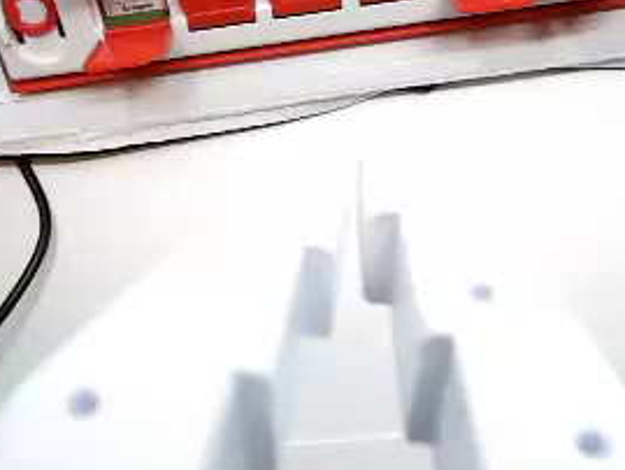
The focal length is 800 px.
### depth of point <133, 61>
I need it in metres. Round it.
0.28 metres

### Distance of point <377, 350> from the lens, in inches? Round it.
12 inches

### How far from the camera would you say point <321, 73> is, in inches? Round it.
12 inches

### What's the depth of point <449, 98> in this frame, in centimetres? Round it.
31 centimetres

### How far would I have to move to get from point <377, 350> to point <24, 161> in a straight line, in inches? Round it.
6 inches

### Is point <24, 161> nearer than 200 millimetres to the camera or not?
no

